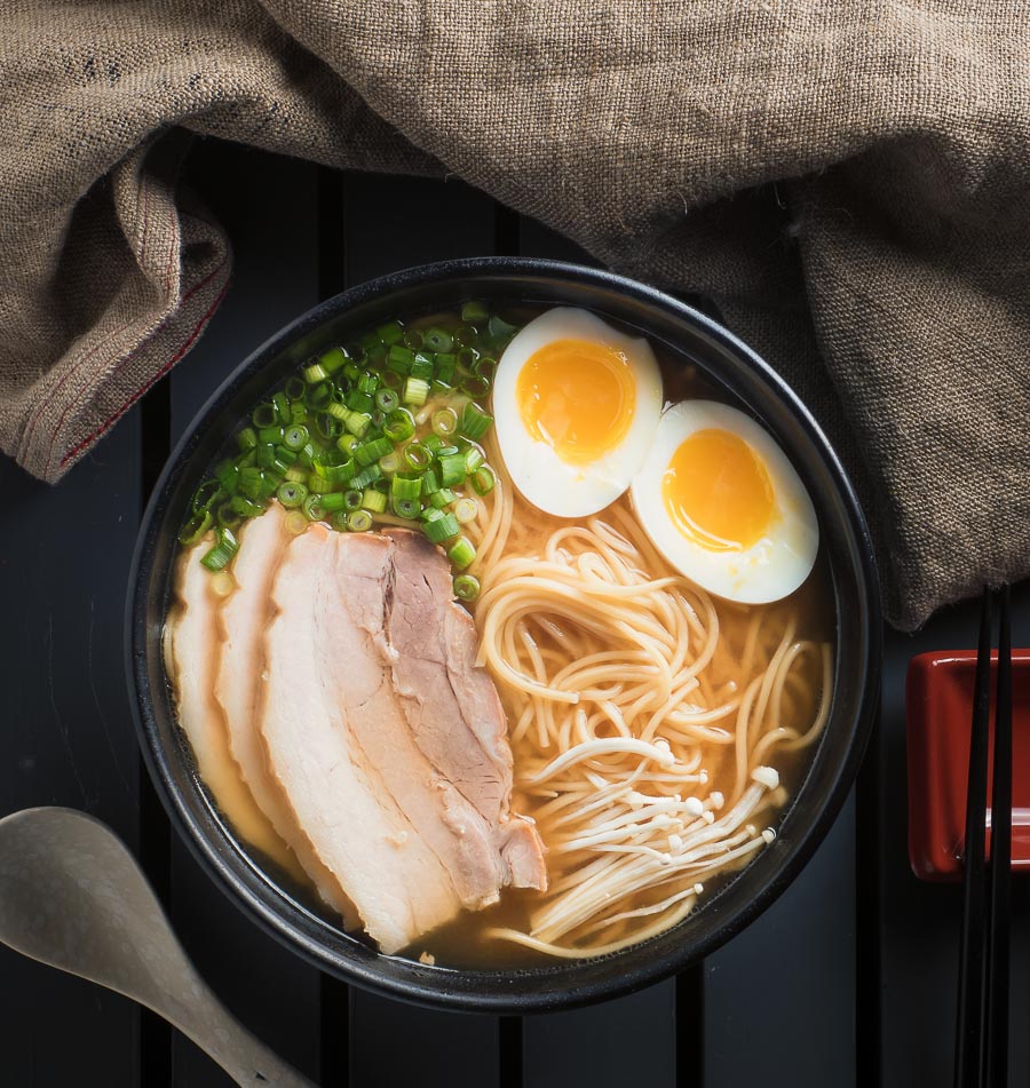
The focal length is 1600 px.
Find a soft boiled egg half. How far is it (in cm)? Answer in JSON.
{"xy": [576, 410], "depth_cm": 43.7}
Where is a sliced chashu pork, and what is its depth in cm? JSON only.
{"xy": [374, 749], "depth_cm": 43.5}
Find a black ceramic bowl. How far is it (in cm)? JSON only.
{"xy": [837, 550], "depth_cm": 42.9}
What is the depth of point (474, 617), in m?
0.439
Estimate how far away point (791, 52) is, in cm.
41.5
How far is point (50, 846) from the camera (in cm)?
44.6
